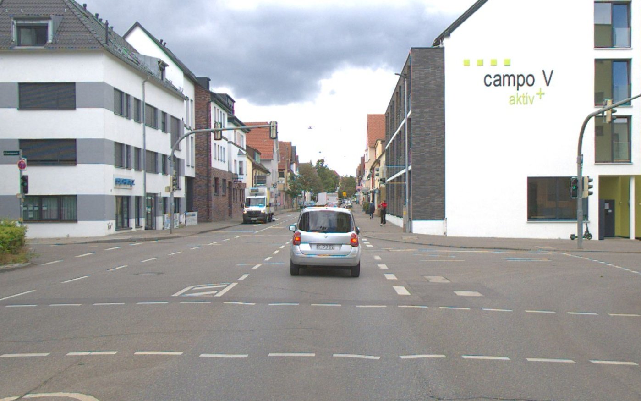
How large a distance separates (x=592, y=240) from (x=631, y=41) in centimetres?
1089

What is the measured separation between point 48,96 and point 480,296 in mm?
31025

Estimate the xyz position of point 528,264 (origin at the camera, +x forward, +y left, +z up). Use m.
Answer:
(21.61, -6.14, -1.79)

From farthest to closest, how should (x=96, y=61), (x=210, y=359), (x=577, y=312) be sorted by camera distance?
(x=96, y=61), (x=577, y=312), (x=210, y=359)

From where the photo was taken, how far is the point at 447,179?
3903 cm

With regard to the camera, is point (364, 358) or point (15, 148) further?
point (15, 148)

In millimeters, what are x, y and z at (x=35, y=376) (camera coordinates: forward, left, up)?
(7167, 2717, -1598)

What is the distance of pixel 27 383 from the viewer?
689 cm

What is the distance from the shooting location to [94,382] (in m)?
6.76

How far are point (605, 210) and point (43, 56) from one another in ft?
99.7

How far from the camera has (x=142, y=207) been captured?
45385mm

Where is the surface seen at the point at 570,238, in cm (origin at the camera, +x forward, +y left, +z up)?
(3725, -1278, -184)

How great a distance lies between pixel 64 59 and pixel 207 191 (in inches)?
940

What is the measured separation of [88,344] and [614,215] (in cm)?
3819

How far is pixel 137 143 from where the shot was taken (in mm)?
44299

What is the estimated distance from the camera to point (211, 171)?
61470 millimetres

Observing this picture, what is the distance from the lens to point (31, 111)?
127 ft

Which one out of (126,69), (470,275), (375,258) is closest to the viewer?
(470,275)

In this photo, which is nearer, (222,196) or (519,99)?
(519,99)

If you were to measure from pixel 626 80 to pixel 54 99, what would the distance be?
30.4 metres

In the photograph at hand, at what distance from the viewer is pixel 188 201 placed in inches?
2411

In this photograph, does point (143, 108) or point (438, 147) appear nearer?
point (438, 147)

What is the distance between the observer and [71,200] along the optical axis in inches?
1534
